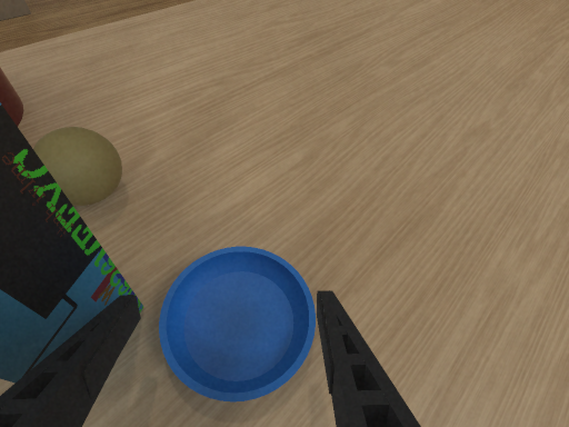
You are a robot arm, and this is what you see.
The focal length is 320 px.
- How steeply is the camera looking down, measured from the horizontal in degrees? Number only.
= 53
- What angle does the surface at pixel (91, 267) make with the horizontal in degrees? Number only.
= 90
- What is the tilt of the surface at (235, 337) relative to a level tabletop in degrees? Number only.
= 0
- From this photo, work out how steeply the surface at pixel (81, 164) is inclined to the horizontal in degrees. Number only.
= 47
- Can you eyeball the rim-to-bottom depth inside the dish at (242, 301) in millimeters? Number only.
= 10
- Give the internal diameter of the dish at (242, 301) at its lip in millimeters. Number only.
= 59
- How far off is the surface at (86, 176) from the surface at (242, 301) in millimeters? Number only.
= 94
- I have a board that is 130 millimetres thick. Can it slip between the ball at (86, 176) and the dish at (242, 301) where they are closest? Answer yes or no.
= No
